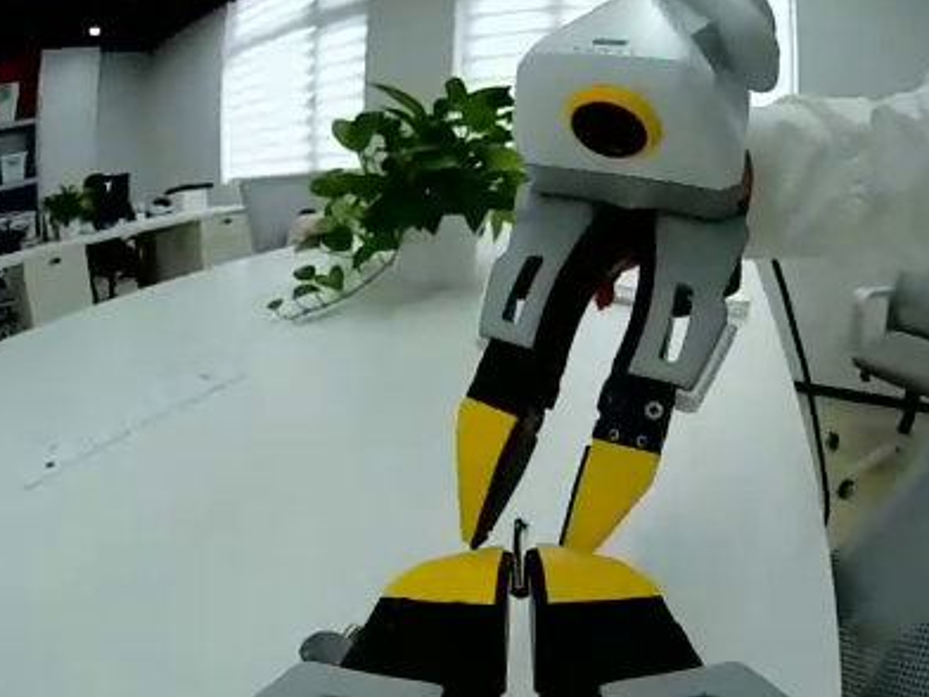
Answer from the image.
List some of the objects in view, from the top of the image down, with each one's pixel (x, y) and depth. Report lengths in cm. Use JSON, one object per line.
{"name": "green potted plant", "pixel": [430, 178], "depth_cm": 75.8}
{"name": "gray office chair", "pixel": [273, 205], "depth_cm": 152.2}

